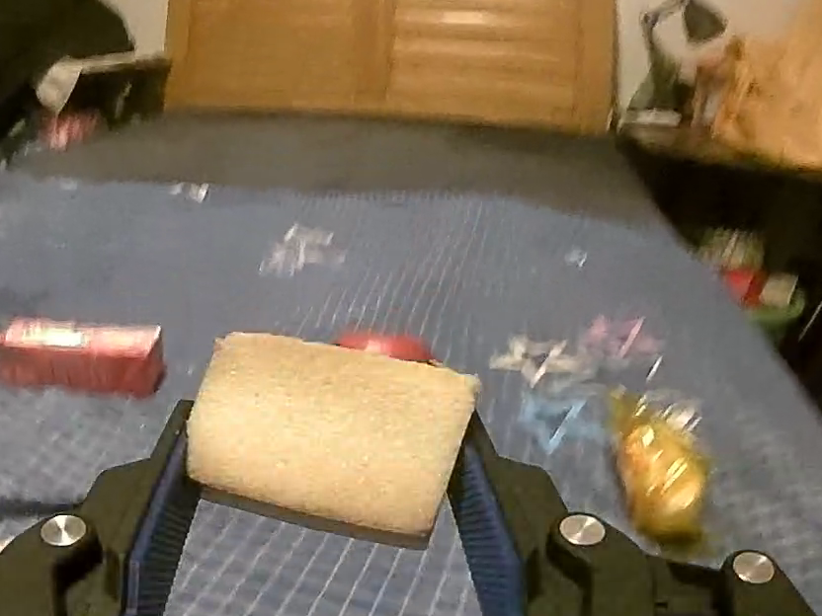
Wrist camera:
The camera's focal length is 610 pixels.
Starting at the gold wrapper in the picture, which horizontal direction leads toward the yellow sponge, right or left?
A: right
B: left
B
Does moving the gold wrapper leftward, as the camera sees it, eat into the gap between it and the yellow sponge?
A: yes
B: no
A
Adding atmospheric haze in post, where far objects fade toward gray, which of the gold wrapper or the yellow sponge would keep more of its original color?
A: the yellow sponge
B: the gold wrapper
A
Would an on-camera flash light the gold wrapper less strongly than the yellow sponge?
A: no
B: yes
B
